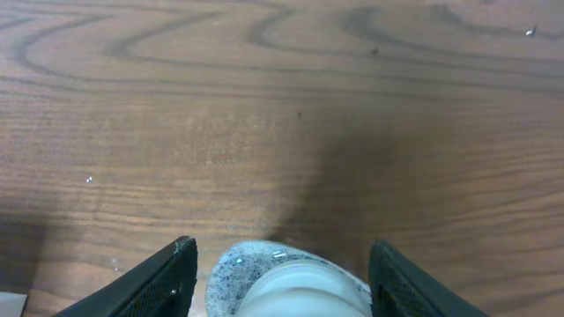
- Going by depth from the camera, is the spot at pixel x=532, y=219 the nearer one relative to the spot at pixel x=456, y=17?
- yes
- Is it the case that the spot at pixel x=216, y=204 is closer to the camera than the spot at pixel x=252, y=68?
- yes
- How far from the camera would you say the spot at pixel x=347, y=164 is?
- approx. 22.0cm
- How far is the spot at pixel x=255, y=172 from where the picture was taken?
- approx. 22.5cm
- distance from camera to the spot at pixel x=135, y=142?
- approx. 24.3cm
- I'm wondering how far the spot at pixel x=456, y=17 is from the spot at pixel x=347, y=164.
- approx. 16.9cm
